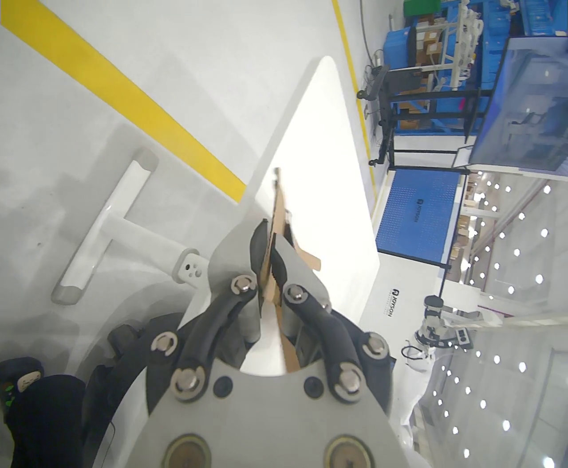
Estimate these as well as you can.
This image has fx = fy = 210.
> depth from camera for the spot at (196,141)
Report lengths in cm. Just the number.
77.8
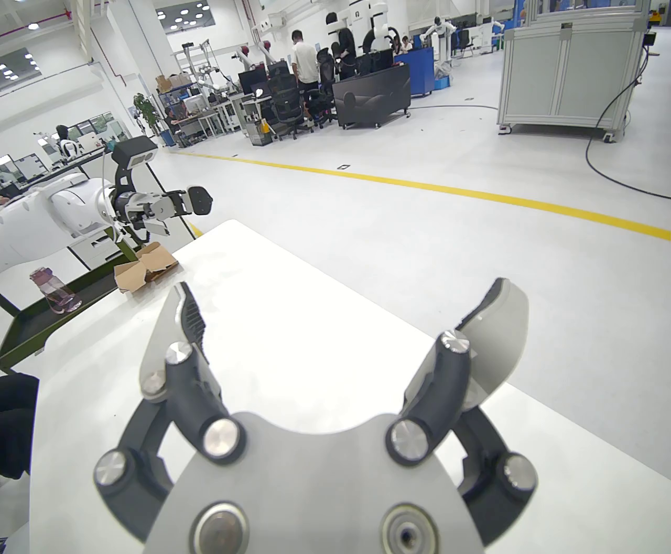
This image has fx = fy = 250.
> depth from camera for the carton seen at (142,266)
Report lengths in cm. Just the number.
61.9
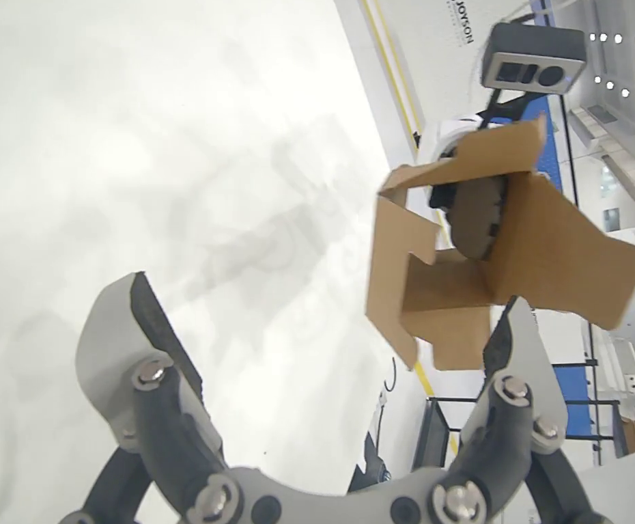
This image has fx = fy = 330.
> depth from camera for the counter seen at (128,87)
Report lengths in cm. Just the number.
25.3
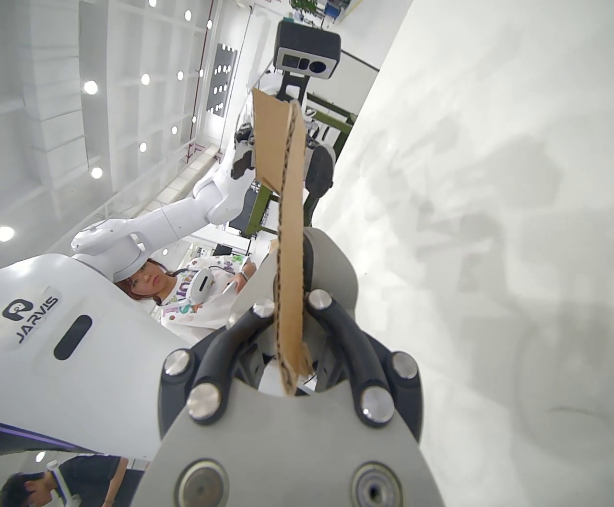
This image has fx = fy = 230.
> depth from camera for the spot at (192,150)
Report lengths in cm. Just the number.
638.9
